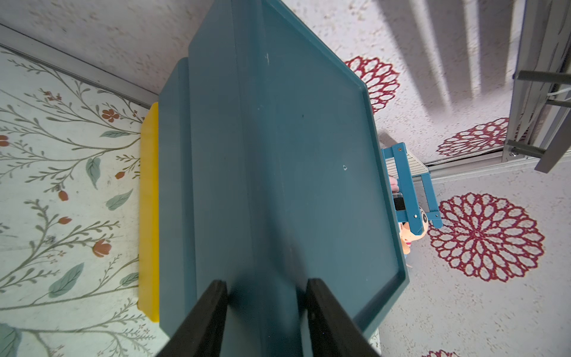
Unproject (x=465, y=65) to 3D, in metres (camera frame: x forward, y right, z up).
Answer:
(0.294, 0.287, 0.153)

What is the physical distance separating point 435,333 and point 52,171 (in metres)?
0.889

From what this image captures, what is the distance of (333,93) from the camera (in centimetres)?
17.2

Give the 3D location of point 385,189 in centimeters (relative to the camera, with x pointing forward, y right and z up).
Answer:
(20.4, 11.7, -1.2)

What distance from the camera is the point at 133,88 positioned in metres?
0.279

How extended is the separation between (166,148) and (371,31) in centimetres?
26.6

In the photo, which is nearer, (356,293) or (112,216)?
(356,293)

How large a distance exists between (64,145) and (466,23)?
1.549 feet

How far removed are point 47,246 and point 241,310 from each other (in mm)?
220

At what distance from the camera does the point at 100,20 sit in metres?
0.214

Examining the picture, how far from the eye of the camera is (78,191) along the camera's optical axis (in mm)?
209

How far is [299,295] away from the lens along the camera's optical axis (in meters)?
0.098

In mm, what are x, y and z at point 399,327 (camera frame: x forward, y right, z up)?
(627, 404, -445)

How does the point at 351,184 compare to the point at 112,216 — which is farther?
the point at 112,216

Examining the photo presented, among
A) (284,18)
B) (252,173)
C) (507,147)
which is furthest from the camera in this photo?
(507,147)

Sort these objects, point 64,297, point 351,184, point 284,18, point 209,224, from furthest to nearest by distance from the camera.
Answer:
point 64,297
point 351,184
point 284,18
point 209,224

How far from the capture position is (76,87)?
226 millimetres

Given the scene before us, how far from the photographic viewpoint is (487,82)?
12.80 inches

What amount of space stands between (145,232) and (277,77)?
0.190 metres

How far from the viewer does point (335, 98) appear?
0.571ft

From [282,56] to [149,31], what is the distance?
0.193m

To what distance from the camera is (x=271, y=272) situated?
82mm

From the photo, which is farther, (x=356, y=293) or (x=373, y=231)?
(x=373, y=231)
